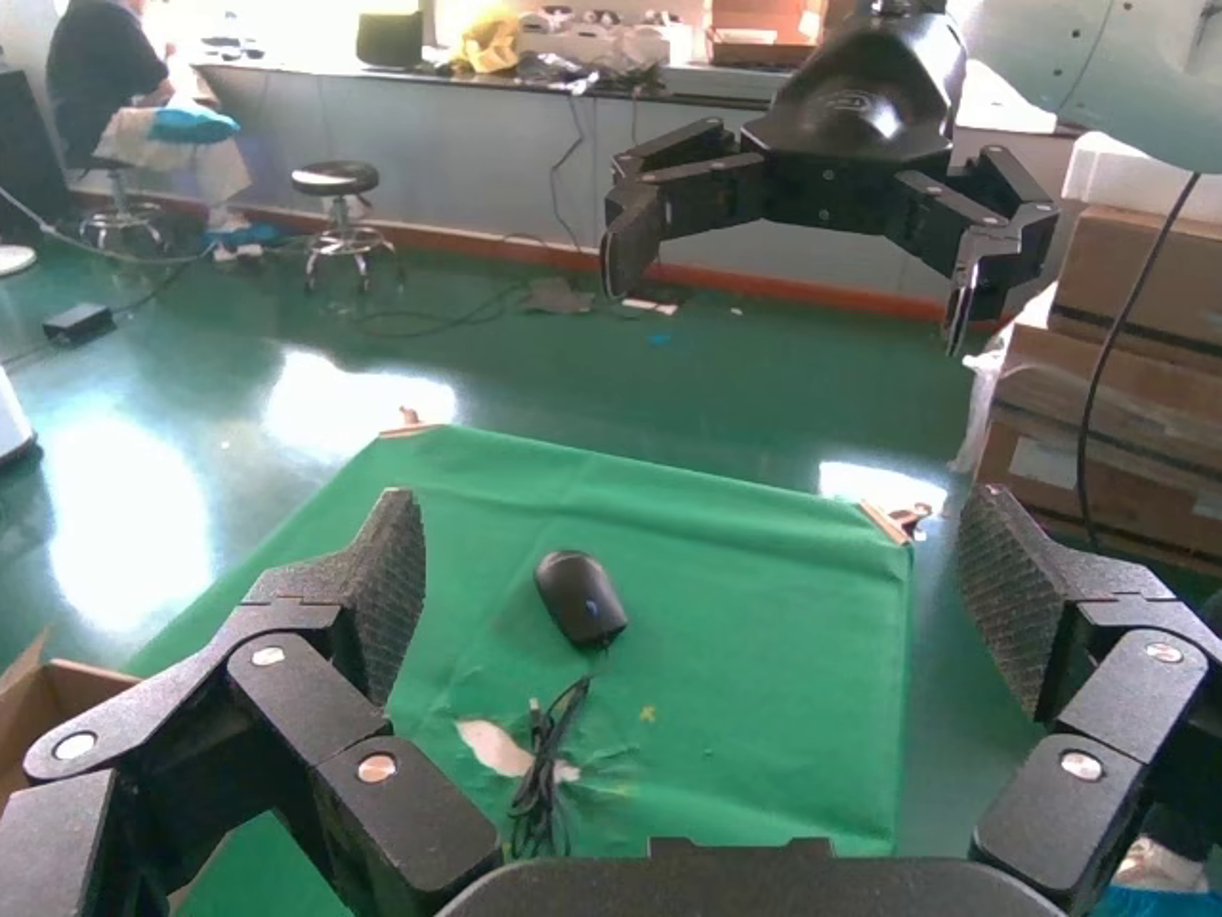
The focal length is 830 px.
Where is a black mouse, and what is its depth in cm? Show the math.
Pixel: (575, 583)
Edge pixels: (557, 551), (603, 644)
Size in pixels = sqrt((603 - 557)^2 + (644 - 551)^2) = 104 px
Real size: about 8.7 cm
Depth = focal length * real size / size in pixels = 830 * 8.7 / 104 = 69.4 cm
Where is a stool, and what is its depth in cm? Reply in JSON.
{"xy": [327, 180], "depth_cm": 281.6}
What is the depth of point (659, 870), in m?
0.072
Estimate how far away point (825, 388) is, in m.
2.524
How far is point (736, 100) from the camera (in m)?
2.865
